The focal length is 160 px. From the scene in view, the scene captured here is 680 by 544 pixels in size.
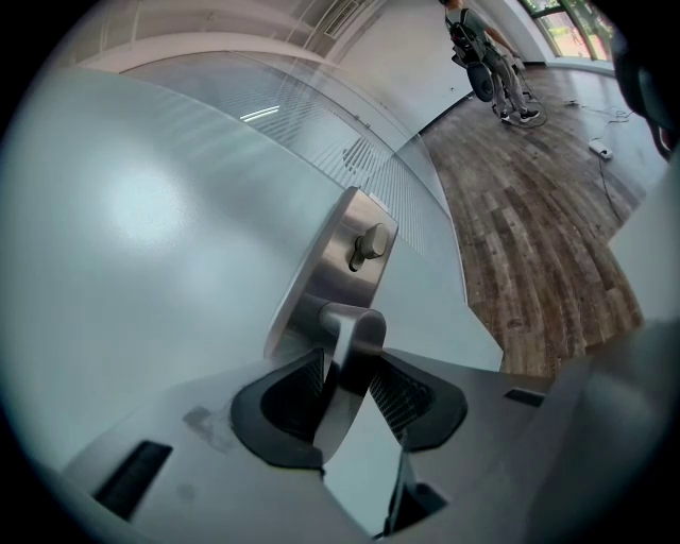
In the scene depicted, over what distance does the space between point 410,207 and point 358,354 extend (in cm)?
90.1

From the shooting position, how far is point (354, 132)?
759 millimetres

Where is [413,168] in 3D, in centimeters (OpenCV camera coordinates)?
(60.6, -87.9, 117.2)

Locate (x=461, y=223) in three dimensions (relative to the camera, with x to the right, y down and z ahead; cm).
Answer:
(105.1, -41.9, 120.4)

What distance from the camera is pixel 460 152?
5.281ft

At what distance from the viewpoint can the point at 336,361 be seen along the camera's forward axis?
0.242ft

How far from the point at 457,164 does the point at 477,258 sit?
1.53 meters

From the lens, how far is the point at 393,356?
0.252 feet

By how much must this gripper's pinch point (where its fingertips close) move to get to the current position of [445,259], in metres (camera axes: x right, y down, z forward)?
(0.613, -0.120, 0.764)

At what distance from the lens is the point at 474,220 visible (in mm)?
1103

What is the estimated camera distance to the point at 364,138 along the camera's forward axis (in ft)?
2.63

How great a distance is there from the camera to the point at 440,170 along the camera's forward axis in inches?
72.54

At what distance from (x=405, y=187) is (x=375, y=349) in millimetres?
1026

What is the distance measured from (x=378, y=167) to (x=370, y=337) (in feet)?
3.00

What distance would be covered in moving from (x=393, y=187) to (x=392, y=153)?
17.97 inches

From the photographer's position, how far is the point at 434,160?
2.10 metres

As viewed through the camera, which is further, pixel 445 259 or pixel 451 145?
pixel 451 145

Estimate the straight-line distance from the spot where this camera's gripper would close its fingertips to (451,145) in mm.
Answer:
3220

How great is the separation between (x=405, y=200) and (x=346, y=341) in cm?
90.0

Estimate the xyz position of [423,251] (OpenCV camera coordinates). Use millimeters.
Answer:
(390, -95, 728)

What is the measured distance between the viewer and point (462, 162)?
4.972 feet
